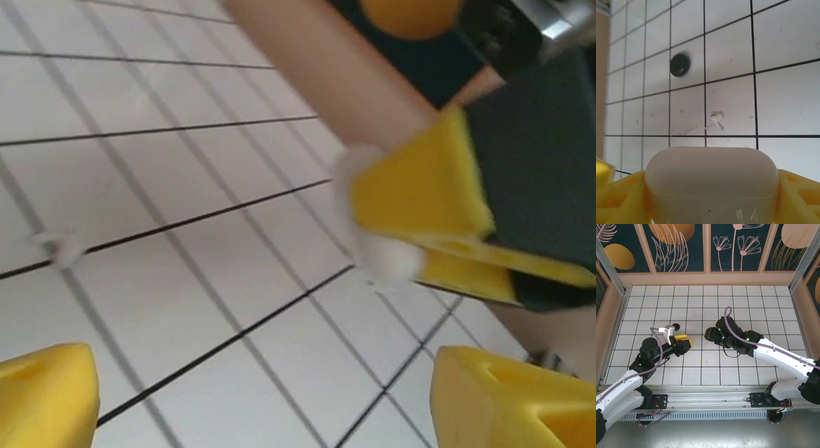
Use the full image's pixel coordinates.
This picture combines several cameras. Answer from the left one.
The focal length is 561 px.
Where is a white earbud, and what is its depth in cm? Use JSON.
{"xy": [61, 246], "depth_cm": 35.2}
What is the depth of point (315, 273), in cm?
51.5
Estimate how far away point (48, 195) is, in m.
0.39
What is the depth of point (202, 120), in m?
0.59
